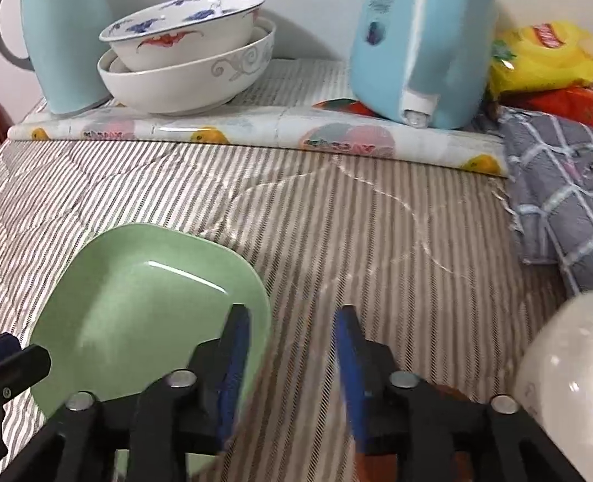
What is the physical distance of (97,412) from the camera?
0.213ft

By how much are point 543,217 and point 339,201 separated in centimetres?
16.3

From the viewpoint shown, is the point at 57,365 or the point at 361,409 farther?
the point at 57,365

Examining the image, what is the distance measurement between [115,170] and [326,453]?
0.987 feet

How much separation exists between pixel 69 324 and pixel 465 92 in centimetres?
37.0

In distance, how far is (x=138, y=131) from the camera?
0.298m

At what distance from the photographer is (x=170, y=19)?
337mm

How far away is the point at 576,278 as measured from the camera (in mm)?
173

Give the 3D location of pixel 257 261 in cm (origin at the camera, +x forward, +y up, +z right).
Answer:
(23.6, -1.4, -2.7)

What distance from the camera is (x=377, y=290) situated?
223 millimetres

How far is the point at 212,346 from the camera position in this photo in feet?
0.313

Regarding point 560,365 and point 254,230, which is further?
point 254,230

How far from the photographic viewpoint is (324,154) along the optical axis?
0.293 meters

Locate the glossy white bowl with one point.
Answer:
(589, 383)

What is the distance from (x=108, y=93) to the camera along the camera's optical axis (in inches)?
14.32

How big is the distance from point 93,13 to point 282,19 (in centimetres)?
24.2

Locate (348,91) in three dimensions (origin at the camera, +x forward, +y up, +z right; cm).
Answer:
(35.0, 16.6, 5.8)

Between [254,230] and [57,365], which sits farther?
[254,230]
